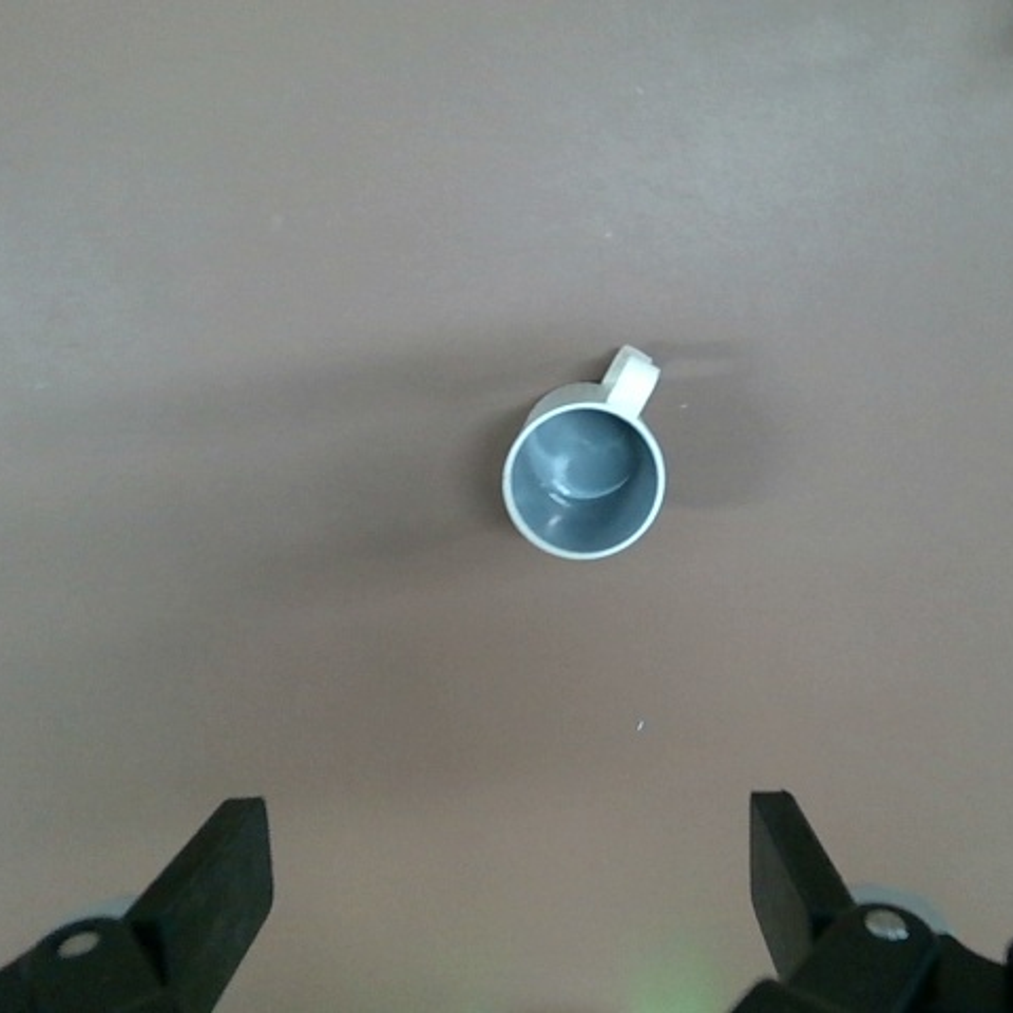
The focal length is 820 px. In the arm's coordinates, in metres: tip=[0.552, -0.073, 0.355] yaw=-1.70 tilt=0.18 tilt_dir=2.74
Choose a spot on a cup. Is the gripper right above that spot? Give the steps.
Cup: at (583, 484)
Going straight down, the gripper lands at: (570, 443)
Gap right in the picture ≈ 0.007 m
Gap up in the picture ≈ -0.026 m
Picture right, in the arm's axes = (cos(yaw), sin(yaw)) = (cos(-1.70), sin(-1.70)) = (-0.129, -0.992)
Picture up, in the arm's axes = (-sin(yaw), cos(yaw)) = (0.992, -0.129)
Move = gap right × picture right + gap up × picture up = 0.007 × (-0.129, -0.992) + (-0.026) × (0.992, -0.129) = (-0.027, -0.004) m
Goal = tip + move = (0.552, -0.073) + (-0.027, -0.004) = (0.525, -0.077) m
Distance to move = √((-0.027)² + (-0.004)²) = 0.027 m
Lined up (within 0.02 m)? 0.027 ≥ 0.02, so no
